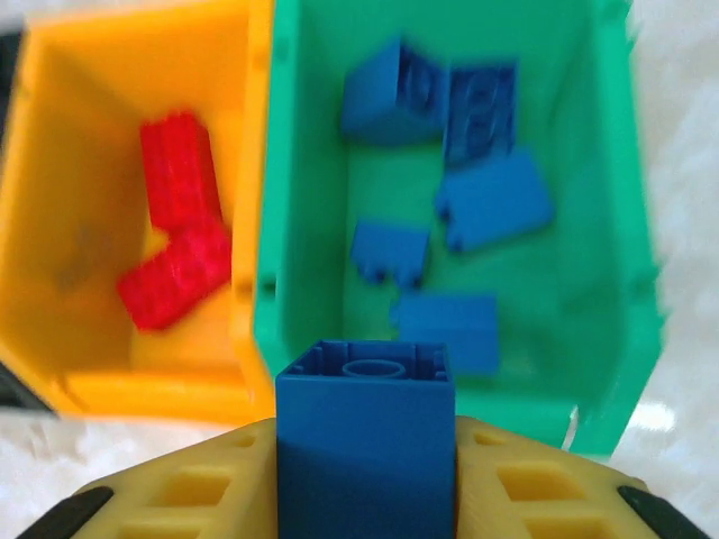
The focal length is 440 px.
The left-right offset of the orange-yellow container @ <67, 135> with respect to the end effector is 13.7 cm left.
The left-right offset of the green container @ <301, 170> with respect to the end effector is 2.2 cm left.
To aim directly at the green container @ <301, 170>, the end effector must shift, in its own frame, up.
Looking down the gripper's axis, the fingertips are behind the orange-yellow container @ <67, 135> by 14.4 cm.
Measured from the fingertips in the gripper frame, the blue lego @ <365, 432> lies 0.0 cm right, 1.5 cm up and 1.2 cm back.
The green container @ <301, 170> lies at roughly 16.3 cm from the camera.
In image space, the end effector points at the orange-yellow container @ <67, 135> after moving up.
